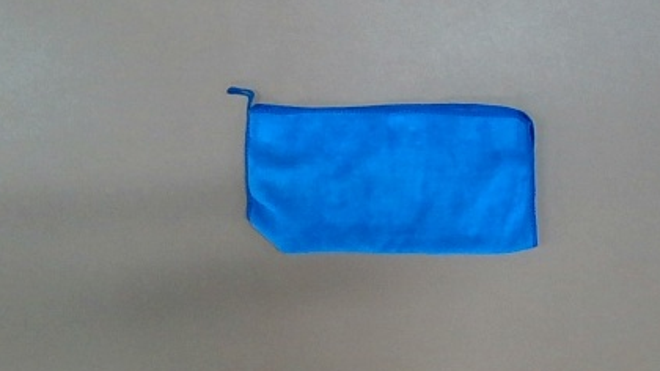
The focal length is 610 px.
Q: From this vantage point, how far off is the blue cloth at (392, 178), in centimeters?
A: 59.9 centimeters, roughly.
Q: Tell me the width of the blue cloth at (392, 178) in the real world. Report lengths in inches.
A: Somewhere near 5.7 inches.
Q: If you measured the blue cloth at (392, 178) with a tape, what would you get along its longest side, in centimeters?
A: Estimated 28.2 centimeters.
